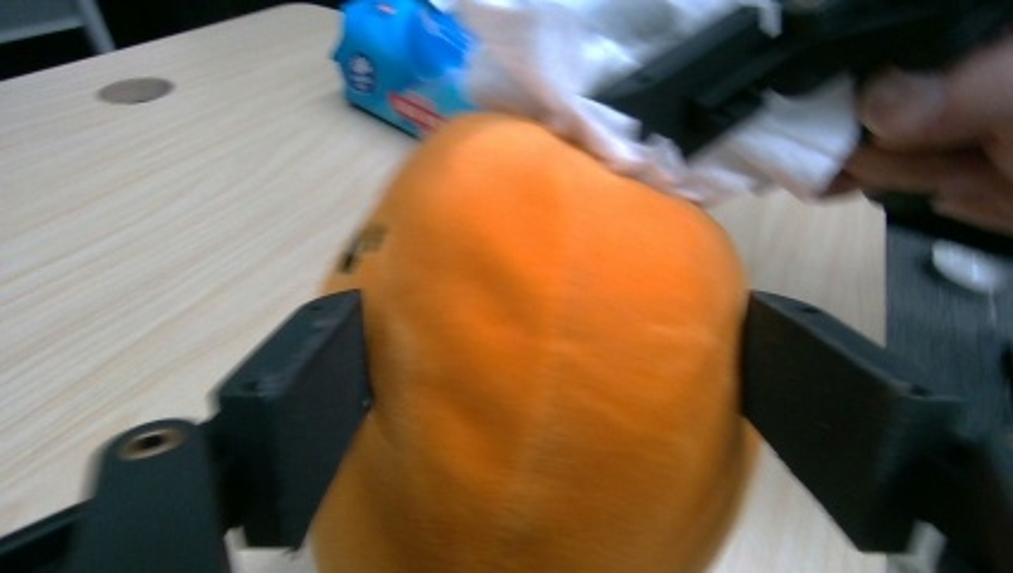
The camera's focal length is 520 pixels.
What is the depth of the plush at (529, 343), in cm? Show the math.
Physical size ≈ 6.5 cm
Endpoints: (369, 343), (739, 343)
Apparent size = 739 - 369 = 370 px
Distance from the camera = focal length * physical size / apparent size = 520 * 6.5 / 370 = 9.1 cm
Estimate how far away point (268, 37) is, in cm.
47.7
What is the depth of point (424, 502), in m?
0.10
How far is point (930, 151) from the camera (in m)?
0.15
